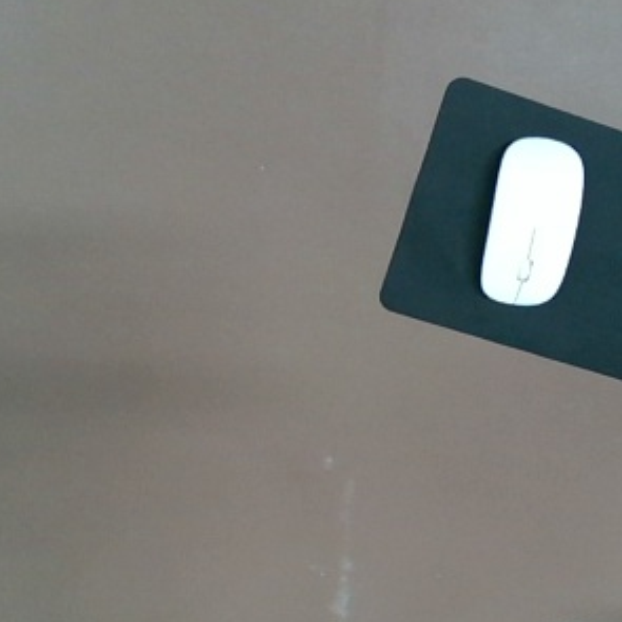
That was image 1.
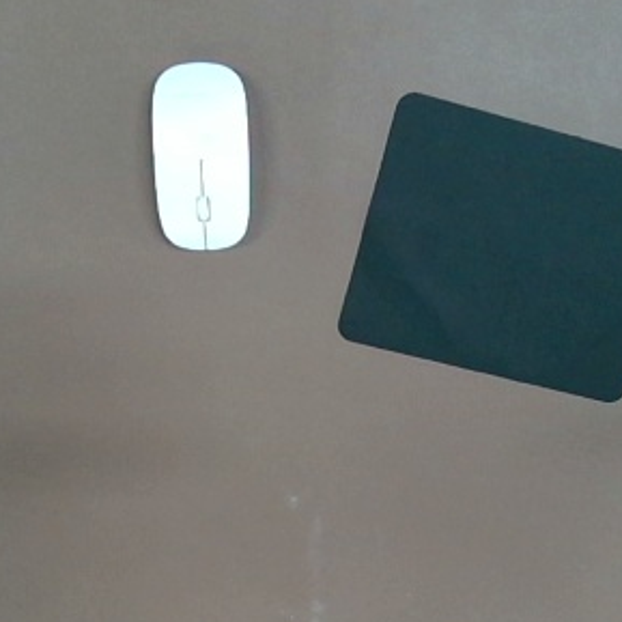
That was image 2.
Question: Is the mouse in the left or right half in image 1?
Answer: right

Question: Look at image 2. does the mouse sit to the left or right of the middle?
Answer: left

